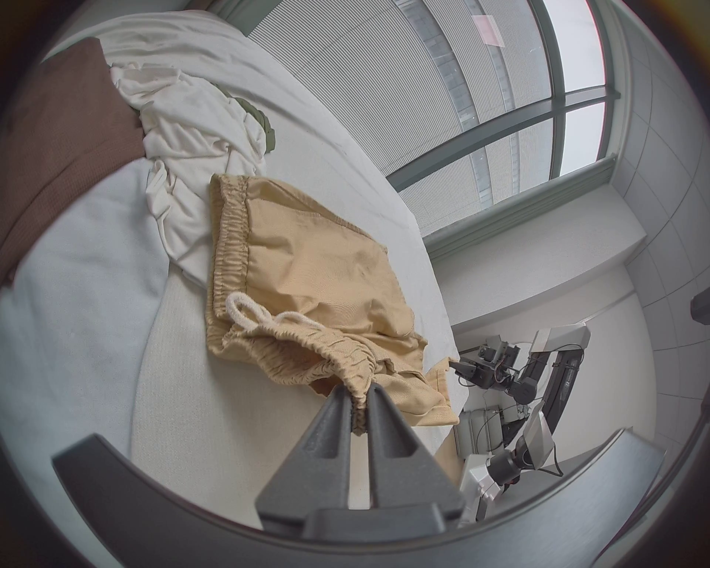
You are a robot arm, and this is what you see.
Input: Along the viewing direction, how far away is the spot at pixel (351, 166)?
Output: ~24.0 inches
Input: Straight-line distance, the spot at pixel (335, 394) to the spot at pixel (388, 184)?
Output: ~51.5 inches
Input: Depth check: is the spot at pixel (239, 200) in front of the spot at pixel (335, 394) from the camera's point of view?
Output: No
Input: Depth to the spot at pixel (237, 374), please.
Output: ~5.6 inches
Input: Kindly provide the distance between the spot at pixel (237, 374) and the spot at pixel (239, 200).
Output: ~6.2 inches
Input: Work out how far the spot at pixel (388, 184) is from the camera's viewpoint.
Output: ~45.5 inches
Input: Say whether the spot at pixel (292, 422) is located less than 3 inches from the camera that shot this.
Output: No
